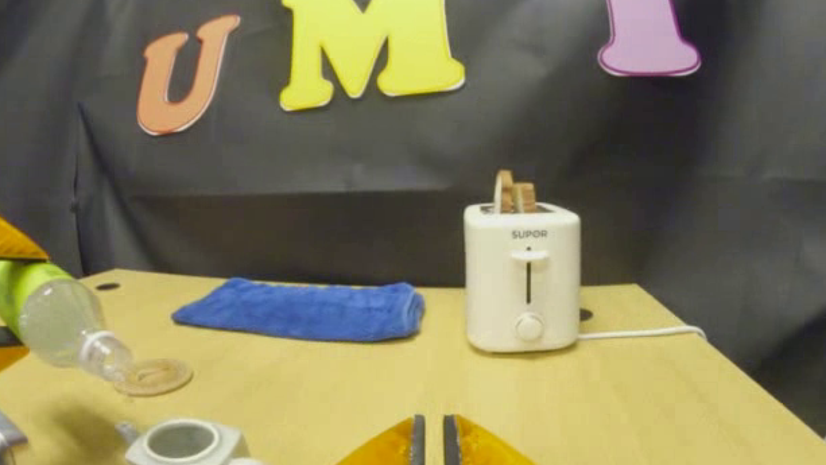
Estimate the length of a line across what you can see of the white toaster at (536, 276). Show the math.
Physical size: about 12.0 cm
Edges: (464, 278), (578, 276)
Size in the image = sqrt((578 - 464)^2 + (278 - 276)^2) = 114 px
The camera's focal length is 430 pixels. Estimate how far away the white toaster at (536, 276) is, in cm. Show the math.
Distance from the camera = focal length * physical size / size in the image = 430 * 12.0 / 114 = 45.3 cm
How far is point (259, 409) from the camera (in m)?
0.321
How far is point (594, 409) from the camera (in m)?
0.315
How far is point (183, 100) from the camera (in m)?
0.795
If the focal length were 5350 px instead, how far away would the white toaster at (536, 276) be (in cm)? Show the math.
Distance from the camera = focal length * physical size / size in the image = 5350 * 12.0 / 114 = 563.2 cm
